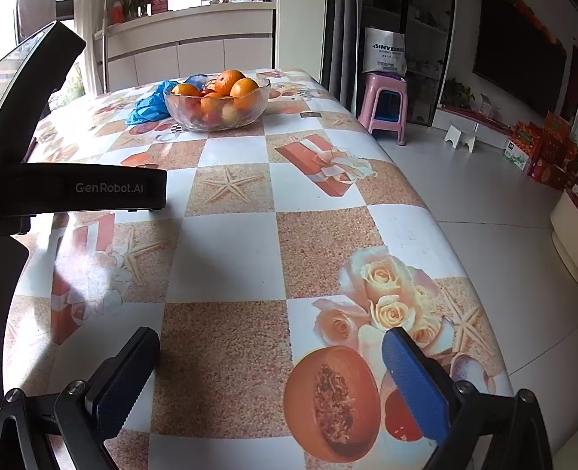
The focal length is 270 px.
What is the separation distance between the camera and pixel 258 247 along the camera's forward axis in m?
0.153

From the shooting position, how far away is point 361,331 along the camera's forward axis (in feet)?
0.381

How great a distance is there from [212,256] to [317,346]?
0.251 ft

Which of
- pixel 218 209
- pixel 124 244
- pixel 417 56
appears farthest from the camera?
pixel 417 56

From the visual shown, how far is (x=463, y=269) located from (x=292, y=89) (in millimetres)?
394

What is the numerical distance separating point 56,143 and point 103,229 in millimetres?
323

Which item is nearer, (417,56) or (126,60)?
(126,60)

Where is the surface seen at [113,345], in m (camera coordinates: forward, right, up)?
(0.100, -0.085, -0.053)

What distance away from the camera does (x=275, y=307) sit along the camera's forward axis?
0.410 feet

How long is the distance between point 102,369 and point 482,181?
6.852ft

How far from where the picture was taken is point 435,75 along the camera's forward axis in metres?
1.637

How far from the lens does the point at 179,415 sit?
82mm

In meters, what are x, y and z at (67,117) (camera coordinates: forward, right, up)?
(0.415, -0.513, 0.298)

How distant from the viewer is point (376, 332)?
0.116 meters

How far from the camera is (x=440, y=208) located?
1175 millimetres

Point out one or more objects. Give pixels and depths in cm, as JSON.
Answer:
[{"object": "pink stool", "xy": [386, 106], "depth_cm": 152.0}]

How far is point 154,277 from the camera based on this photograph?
13.2 centimetres

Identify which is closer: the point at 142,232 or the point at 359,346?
the point at 359,346
